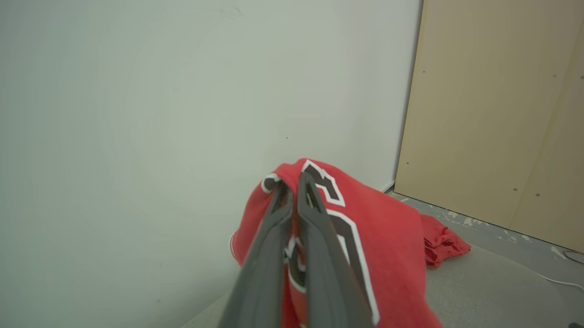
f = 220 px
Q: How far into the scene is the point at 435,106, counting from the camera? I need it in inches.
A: 37.4 in.
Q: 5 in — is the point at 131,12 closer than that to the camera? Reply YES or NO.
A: NO.
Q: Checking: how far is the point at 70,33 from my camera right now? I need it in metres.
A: 0.262 m.
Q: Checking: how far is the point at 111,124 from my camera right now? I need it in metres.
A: 0.319 m.
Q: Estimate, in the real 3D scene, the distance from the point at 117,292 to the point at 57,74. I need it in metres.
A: 0.380 m.
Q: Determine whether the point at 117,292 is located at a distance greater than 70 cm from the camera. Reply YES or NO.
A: NO.
